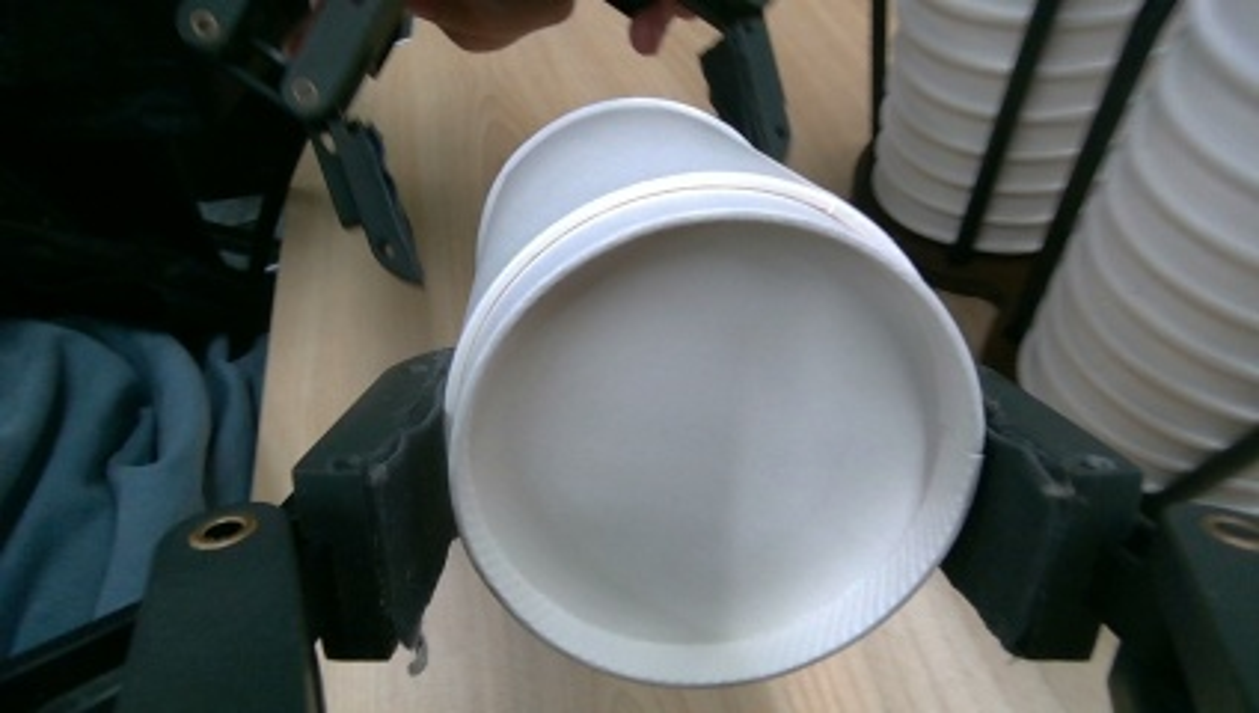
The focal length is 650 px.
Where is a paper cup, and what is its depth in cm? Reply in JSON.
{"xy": [714, 417], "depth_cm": 7.7}
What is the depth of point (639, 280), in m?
0.072
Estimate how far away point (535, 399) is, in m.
0.076
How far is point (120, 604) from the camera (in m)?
0.198
